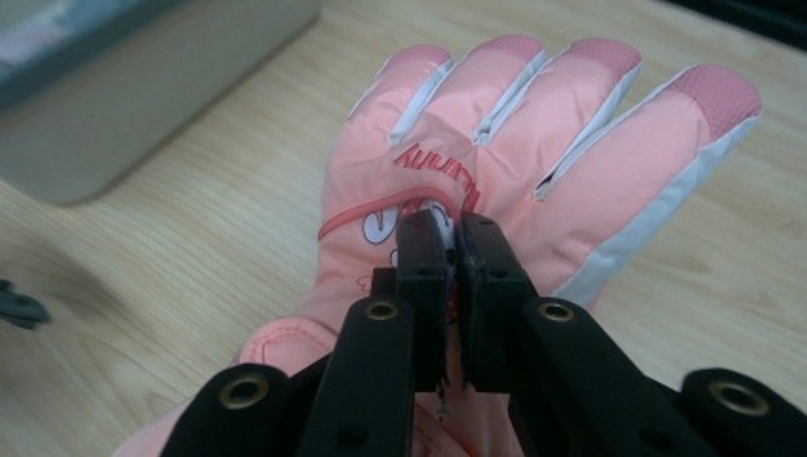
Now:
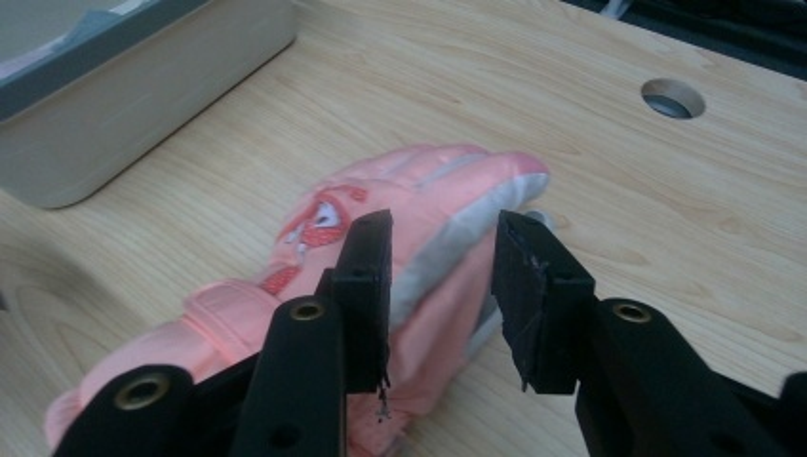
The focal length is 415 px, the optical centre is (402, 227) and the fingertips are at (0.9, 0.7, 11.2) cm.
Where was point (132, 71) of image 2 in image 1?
[152, 53]
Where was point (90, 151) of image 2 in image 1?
[107, 142]
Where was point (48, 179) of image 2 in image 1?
[62, 174]
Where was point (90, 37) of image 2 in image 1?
[97, 13]
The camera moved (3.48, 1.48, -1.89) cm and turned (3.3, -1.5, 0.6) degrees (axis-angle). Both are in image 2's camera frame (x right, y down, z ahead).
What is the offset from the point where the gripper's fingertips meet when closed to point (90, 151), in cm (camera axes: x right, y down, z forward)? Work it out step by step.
In image 1: (107, 142)
Lens distortion: small
Without the rotation = (107, 142) rotated by (-3.3, 1.5, -0.6) degrees = (125, 171)
Shift in x = 125 - 90 = 35 px
Pixels from centre = 125 - 402 = -277 px
Depth = (focal length × move right - pixels from centre × move ahead) / shift = (415 × 3.48 - (-277) × (-1.89)) / 35 = (1444.2 - 523.53) / 35 = 920.67 / 35 = 26.3 cm
Right of the camera ≈ -20.0 cm
Down from the camera ≈ -4.9 cm
From the fingertips = (right, down, depth) - fingertips = (-20.0, -4.9, 26.3) - (0.9, 0.7, 11.2) = (-20.9, -5.6, 15.1) cm
Would closing now pinch that exact spot? no
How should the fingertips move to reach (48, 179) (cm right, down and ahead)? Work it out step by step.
In image 1: (62, 174)
Lens distortion: small
Without the rotation = (62, 174) rotated by (-3.3, 1.5, -0.6) degrees = (81, 202)
Shift in x = 81 - 48 = 33 px
Pixels from centre = 81 - 402 = -321 px
Depth = (focal length × move right - pixels from centre × move ahead) / shift = (415 × 3.48 - (-321) × (-1.89)) / 33 = (1444.2 - 606.69) / 33 = 837.51 / 33 = 25.4 cm
Right of the camera ≈ -21.9 cm
Down from the camera ≈ -2.9 cm
From the fingertips = (right, down, depth) - fingertips = (-21.9, -2.9, 25.4) - (0.9, 0.7, 11.2) = (-22.8, -3.6, 14.2) cm
Would closing now pinch that exact spot? no
